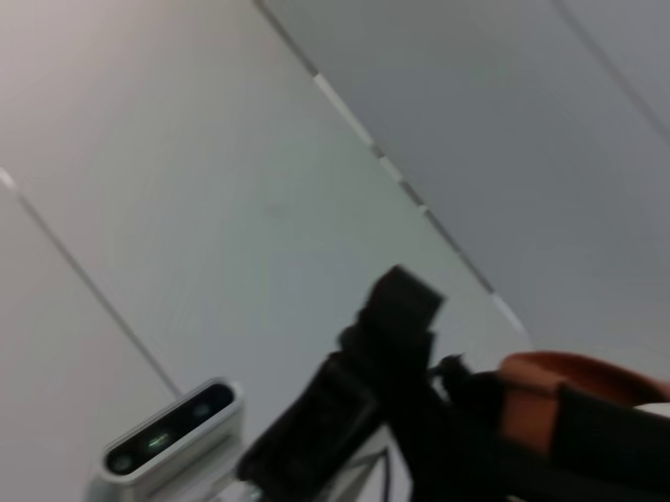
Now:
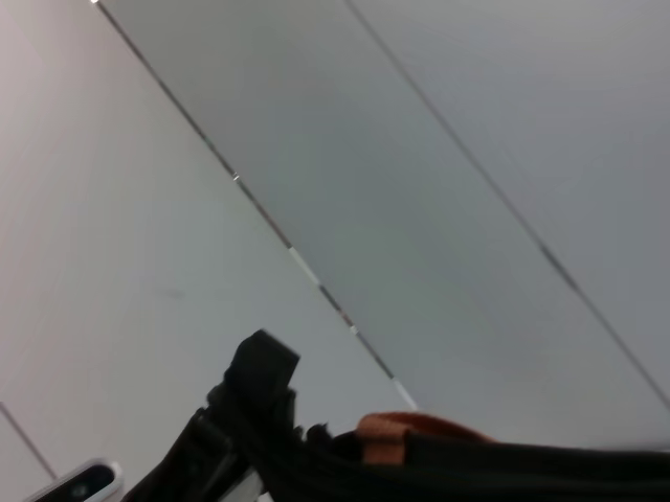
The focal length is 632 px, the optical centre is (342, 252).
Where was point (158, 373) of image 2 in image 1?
[259, 291]
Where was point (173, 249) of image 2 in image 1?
[269, 166]
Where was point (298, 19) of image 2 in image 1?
out of view
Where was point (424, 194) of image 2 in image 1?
[542, 100]
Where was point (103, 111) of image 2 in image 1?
[194, 22]
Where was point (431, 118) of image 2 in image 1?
[556, 11]
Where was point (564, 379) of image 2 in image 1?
out of view
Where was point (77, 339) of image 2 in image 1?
[182, 256]
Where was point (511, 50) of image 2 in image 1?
out of view
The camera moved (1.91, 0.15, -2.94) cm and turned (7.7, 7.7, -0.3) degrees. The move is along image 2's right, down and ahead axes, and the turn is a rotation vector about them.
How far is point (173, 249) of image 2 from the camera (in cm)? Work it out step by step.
Match in image 1: (269, 166)
Lens distortion: small
Corrected for the turn = (269, 166) rotated by (-7.7, -7.7, 0.3) degrees = (182, 250)
Shift in x = 182 - 173 = 9 px, too small to triangulate
Depth ≈ 83.3 cm
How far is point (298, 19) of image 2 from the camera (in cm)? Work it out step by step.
Match in image 1: out of view, so can't triangulate
Depth ≈ 63.9 cm
